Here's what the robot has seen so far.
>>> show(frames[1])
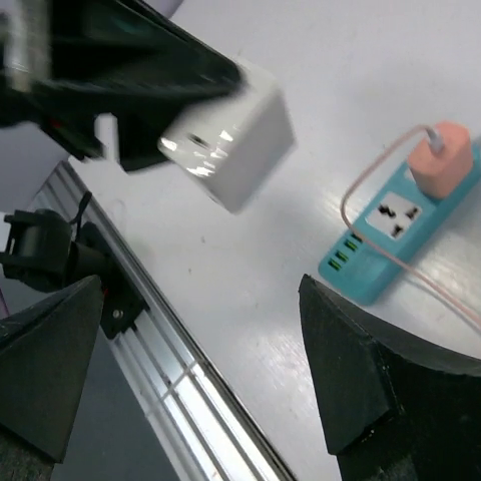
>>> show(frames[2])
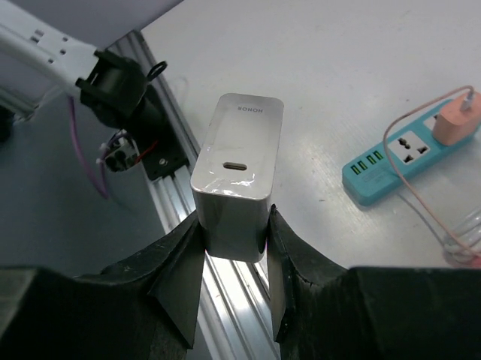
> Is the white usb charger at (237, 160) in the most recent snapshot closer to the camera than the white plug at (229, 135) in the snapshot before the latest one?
yes
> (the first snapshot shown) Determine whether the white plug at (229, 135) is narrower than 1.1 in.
no
